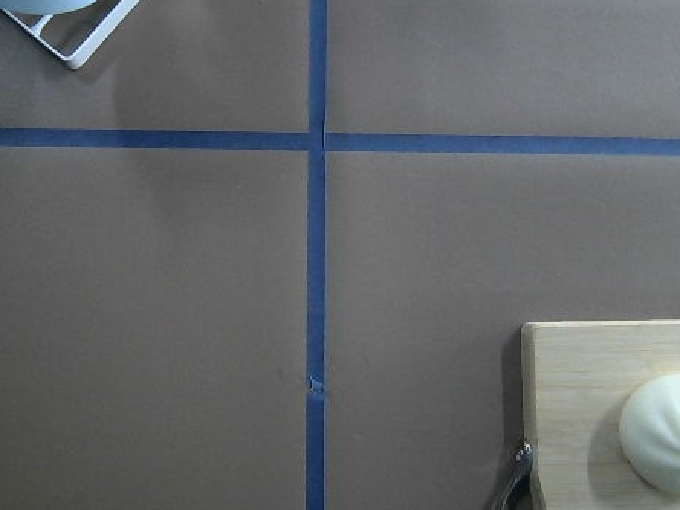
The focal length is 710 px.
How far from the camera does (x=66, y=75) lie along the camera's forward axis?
1.252 ft

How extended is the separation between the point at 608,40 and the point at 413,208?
0.483ft

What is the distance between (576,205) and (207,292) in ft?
0.683

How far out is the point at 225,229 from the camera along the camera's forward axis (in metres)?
0.381

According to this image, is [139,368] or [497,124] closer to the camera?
[139,368]

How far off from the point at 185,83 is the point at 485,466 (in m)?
0.263

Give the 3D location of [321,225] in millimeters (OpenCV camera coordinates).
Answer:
(-10, -16, 387)

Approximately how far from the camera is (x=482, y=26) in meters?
0.406

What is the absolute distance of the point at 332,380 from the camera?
0.379 meters

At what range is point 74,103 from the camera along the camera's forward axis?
38.0cm

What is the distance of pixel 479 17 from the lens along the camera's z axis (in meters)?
0.407

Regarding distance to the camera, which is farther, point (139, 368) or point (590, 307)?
point (590, 307)

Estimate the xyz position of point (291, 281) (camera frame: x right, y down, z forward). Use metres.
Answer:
(-0.026, 0.014, 0.382)

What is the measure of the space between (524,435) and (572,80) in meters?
0.198

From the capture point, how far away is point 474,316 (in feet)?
1.277

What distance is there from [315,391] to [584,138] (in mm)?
204

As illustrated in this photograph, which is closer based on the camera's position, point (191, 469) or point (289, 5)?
point (191, 469)

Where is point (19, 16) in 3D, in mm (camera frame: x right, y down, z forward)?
(-173, -129, 377)

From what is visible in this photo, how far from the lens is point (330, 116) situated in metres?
0.393

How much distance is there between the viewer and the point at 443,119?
39.9cm

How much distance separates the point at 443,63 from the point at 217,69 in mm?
125
